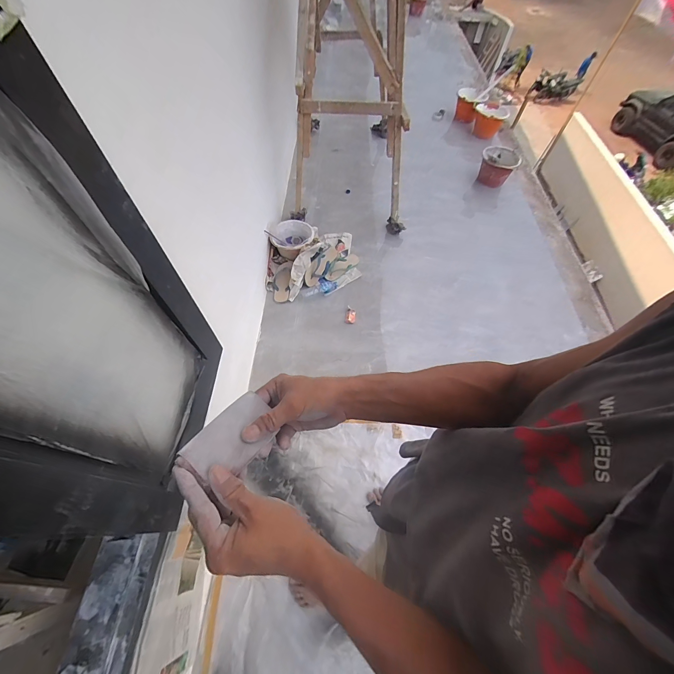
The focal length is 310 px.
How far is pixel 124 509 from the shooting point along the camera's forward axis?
58.7 centimetres

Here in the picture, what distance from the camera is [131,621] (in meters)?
0.705

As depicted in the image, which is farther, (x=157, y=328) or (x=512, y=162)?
(x=512, y=162)

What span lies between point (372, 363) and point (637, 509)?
1.447 meters

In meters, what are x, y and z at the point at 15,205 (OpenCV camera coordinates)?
(-0.397, -0.163, 0.380)

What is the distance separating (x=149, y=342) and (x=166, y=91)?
161.3 centimetres

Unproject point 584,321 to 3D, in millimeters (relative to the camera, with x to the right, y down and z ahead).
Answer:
(1403, -90, 1741)

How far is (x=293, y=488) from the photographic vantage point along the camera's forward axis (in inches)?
49.85

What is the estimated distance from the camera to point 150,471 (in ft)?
2.296

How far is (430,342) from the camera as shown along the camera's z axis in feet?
5.459

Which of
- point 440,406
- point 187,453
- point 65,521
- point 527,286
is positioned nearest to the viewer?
point 187,453

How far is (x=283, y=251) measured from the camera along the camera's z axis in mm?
1813

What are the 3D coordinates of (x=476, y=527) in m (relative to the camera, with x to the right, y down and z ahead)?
(0.137, 0.187, 0.301)

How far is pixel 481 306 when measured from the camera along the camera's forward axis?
1.780m

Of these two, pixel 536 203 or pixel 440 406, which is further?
pixel 536 203

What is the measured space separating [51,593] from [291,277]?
1422 millimetres

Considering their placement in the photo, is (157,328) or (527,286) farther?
(527,286)

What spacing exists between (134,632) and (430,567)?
0.790 m

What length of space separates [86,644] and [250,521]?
0.813 meters

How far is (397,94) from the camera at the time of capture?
141.4cm

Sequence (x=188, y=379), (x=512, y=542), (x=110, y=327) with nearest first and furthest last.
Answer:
(x=512, y=542), (x=110, y=327), (x=188, y=379)

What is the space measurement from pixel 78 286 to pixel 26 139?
0.638ft

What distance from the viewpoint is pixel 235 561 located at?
0.255 m
